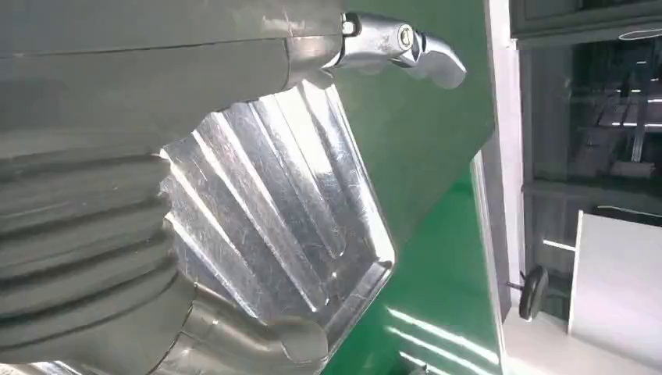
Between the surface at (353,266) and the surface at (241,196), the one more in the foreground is the surface at (241,196).
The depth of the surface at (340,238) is 306 mm.
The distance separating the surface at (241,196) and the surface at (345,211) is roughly 105 mm.
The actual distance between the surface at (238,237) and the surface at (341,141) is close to 112 mm.
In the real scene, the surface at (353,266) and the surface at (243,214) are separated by 132 mm, point to point.
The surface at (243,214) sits 233 mm from the camera.
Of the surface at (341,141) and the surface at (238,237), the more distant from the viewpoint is the surface at (341,141).
